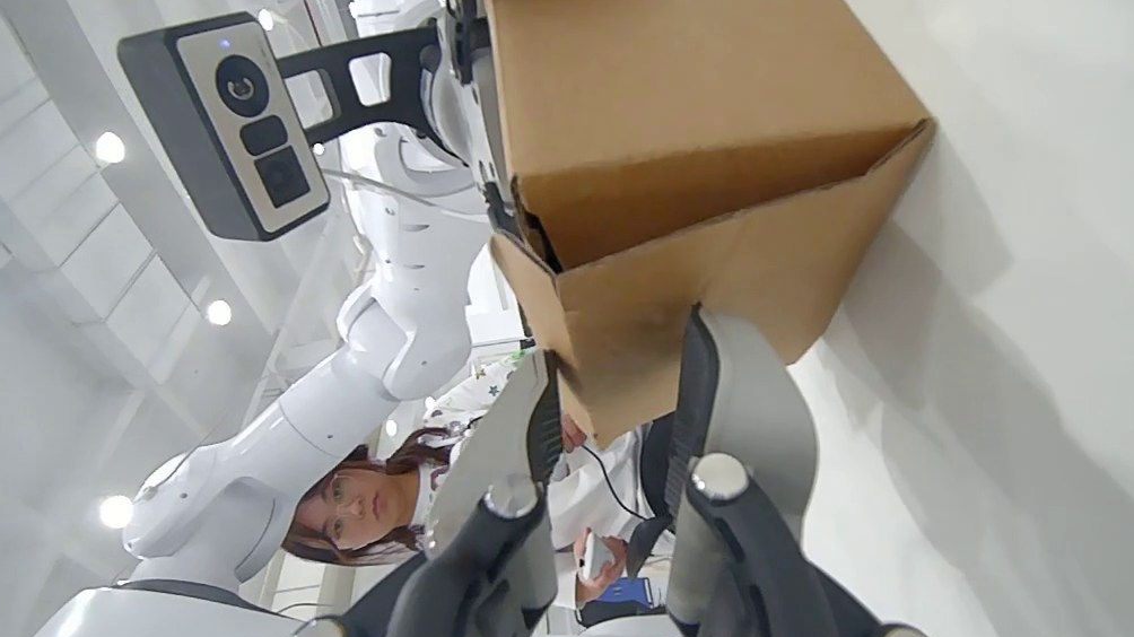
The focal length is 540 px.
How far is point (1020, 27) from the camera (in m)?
0.076
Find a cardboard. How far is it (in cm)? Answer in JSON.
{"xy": [708, 131], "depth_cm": 10.3}
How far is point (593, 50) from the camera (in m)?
0.117
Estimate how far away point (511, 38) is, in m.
0.120
